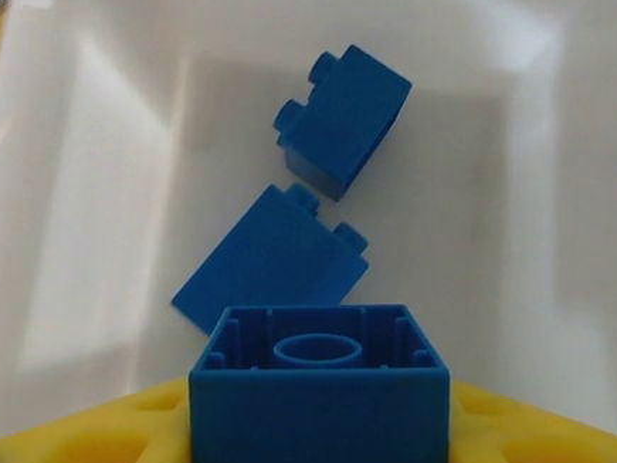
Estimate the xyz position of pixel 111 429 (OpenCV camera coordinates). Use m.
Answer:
(-0.026, 0.026, 0.072)

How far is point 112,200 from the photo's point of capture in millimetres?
128

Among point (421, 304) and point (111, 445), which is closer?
point (111, 445)

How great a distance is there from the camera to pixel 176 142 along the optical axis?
0.171 m

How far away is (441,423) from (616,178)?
0.221 feet

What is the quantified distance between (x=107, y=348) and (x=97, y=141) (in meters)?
0.051

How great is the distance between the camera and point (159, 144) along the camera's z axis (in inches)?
6.35

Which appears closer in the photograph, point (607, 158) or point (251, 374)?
point (251, 374)

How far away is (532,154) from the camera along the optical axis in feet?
0.507

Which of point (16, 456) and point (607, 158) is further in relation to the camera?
point (607, 158)

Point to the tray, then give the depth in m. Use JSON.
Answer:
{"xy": [48, 191], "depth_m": 0.099}

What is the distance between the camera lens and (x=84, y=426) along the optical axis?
73mm

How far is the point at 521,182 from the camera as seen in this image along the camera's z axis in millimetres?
162

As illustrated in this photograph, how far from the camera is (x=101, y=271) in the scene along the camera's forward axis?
126mm

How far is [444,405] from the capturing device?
0.070m

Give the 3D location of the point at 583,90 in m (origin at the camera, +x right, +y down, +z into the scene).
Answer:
(0.061, -0.031, 0.122)

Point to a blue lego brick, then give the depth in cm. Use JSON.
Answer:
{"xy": [318, 460], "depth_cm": 7.1}

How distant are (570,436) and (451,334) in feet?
0.314

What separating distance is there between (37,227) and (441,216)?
11.4cm
